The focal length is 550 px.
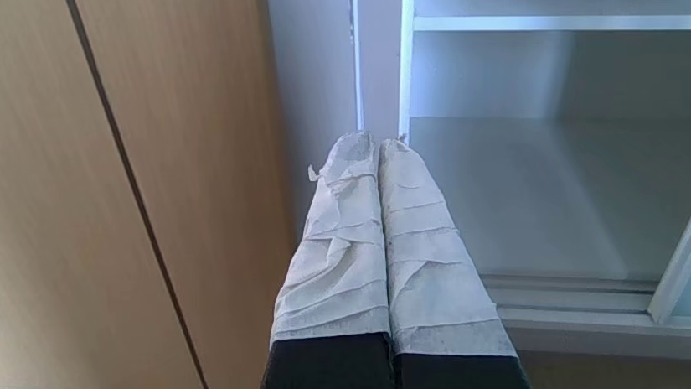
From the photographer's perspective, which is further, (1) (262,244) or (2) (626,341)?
(2) (626,341)

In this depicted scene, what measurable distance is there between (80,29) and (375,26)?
26.2cm

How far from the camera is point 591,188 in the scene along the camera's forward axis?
113.1 cm

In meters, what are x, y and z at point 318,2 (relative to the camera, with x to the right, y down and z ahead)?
(-0.027, -0.197, 0.558)

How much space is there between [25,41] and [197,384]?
0.480 metres

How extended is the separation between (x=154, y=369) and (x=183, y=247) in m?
0.234

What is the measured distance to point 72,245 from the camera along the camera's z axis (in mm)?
552

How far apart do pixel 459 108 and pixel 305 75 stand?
2.419 ft

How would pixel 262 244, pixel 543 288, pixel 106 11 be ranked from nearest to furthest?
pixel 106 11
pixel 262 244
pixel 543 288

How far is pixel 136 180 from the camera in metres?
0.500

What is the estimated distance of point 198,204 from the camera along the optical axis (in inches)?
20.14

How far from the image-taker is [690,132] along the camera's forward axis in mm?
1275

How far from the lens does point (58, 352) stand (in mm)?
680

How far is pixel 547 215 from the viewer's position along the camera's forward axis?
1071 mm

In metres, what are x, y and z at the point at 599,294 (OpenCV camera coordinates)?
(0.414, 0.163, 0.916)

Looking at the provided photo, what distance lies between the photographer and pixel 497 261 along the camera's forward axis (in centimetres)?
97.4

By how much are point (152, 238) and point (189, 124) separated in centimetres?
14.9

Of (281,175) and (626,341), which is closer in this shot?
(281,175)

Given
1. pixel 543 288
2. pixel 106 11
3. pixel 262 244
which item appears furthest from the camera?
pixel 543 288

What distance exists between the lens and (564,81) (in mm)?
1237

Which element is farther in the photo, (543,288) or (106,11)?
(543,288)

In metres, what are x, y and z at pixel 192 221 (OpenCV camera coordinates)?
(-0.148, 0.027, 0.526)

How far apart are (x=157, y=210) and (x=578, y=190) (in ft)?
2.904
